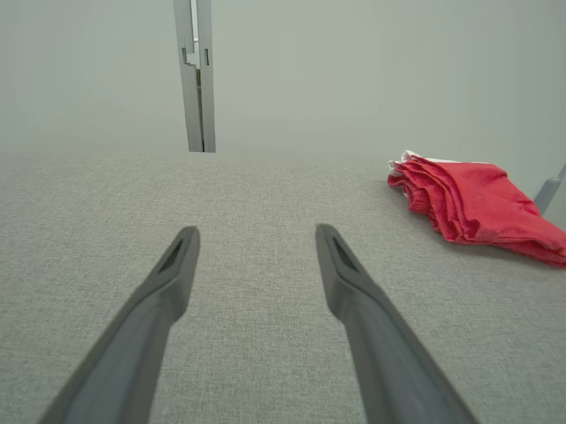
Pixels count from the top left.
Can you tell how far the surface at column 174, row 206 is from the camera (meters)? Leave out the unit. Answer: 0.318
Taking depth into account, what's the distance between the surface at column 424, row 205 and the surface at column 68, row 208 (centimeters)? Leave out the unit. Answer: 39.6
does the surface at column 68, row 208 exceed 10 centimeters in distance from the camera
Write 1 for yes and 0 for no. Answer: 1
